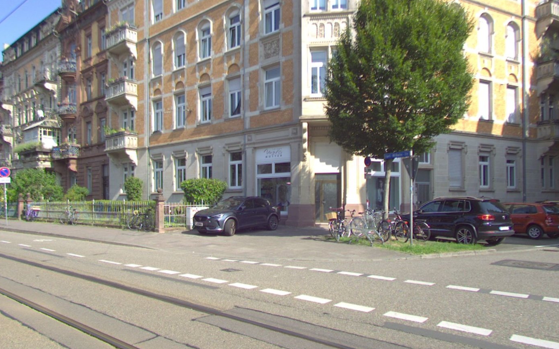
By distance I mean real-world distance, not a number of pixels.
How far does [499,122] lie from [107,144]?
86.7 feet

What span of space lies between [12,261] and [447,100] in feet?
43.6

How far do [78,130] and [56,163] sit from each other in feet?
13.5

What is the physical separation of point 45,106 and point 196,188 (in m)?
29.0

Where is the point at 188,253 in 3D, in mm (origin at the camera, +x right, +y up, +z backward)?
(-2716, -2290, -11745)

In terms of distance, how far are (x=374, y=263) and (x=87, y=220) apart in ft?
64.5

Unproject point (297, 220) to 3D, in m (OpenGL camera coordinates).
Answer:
(0.85, -2.17, -19.46)

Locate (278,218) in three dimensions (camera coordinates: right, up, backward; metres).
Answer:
(-0.06, -1.96, -18.28)

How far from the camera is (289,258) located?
10820 mm

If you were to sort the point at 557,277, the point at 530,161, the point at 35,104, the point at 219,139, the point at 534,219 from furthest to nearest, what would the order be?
1. the point at 35,104
2. the point at 530,161
3. the point at 219,139
4. the point at 534,219
5. the point at 557,277

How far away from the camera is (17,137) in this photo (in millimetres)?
43941

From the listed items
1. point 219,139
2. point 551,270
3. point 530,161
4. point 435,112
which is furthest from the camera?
point 530,161

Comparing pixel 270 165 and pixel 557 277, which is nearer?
pixel 557 277

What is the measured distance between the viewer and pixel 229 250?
40.0 ft

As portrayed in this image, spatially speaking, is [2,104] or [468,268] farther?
[2,104]

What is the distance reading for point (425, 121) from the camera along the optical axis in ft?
44.0

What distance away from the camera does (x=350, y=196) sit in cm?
1952

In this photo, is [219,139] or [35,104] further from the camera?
[35,104]

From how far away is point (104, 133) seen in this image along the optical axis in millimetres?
29558

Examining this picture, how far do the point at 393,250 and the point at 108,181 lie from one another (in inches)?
1017

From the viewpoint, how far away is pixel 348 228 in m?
15.4

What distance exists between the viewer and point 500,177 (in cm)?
2528

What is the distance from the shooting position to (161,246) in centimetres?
1310
